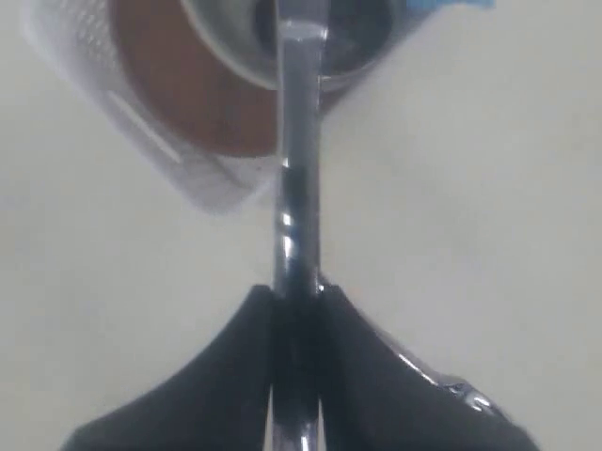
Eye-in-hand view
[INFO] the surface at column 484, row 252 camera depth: 0.314 metres
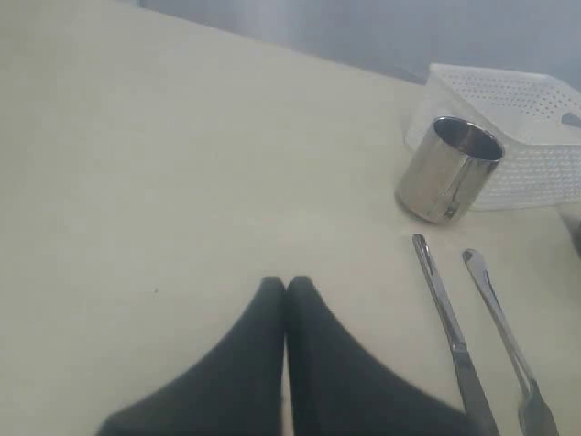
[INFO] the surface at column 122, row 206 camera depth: 0.335 metres
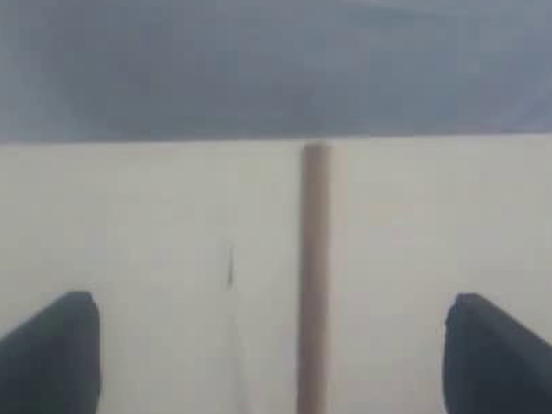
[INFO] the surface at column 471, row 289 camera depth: 0.350 metres
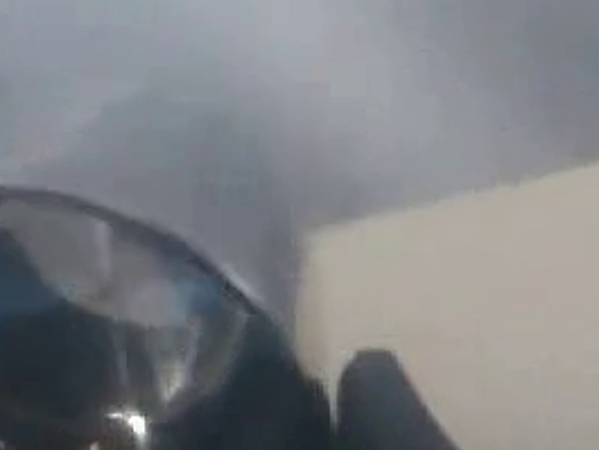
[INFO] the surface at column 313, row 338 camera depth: 0.506 metres
